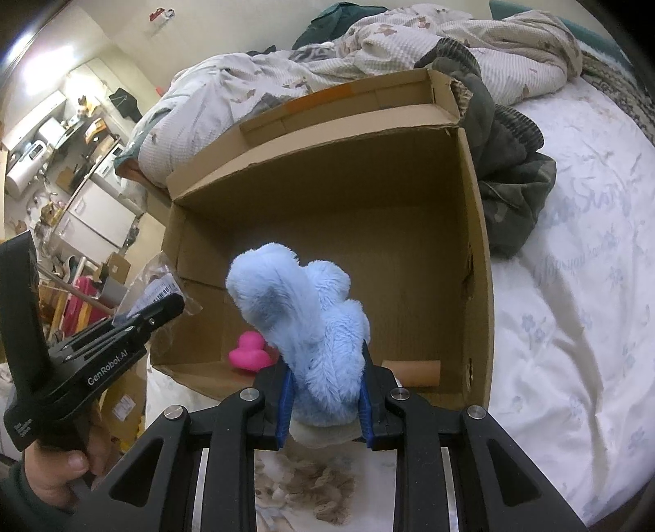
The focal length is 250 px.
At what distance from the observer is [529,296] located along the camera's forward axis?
0.594 feet

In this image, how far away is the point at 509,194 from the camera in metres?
0.168

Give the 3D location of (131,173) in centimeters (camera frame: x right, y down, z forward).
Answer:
(-45.9, -26.1, 42.1)

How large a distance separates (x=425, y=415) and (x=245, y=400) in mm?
58

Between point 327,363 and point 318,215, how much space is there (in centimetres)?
20.2

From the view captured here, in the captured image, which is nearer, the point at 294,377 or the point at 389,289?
the point at 294,377

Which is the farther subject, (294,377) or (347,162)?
(347,162)

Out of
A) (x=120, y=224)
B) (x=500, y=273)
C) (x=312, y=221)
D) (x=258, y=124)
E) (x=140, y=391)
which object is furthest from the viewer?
(x=120, y=224)

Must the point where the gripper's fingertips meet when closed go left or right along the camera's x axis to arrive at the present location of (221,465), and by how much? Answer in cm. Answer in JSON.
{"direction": "left", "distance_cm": 2.7}

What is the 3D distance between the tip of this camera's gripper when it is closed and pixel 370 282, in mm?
116

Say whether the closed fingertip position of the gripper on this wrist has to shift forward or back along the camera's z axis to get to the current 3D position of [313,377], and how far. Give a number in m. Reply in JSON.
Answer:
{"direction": "back", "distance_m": 0.033}

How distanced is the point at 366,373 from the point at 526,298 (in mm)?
196

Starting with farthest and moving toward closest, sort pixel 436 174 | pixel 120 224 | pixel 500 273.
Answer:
pixel 120 224, pixel 500 273, pixel 436 174

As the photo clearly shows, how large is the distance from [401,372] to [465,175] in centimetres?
15.4

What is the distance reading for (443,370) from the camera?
18.6 centimetres

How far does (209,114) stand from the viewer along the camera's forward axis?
42.7cm

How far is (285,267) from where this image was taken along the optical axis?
0.097m

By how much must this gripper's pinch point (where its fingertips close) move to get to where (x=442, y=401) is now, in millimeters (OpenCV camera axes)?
(85, 50, 28)

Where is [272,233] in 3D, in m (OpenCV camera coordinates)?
(-0.064, -0.060, 0.294)

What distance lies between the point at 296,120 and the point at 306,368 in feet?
1.097

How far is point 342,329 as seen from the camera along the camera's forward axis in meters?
0.107

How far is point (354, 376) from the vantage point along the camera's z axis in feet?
0.307

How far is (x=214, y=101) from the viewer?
0.456 m

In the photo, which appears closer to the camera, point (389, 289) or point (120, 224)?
point (389, 289)

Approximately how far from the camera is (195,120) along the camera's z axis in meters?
0.418

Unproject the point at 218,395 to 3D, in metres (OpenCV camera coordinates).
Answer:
(-0.080, 0.084, 0.164)

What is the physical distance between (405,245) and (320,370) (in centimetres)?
16.3
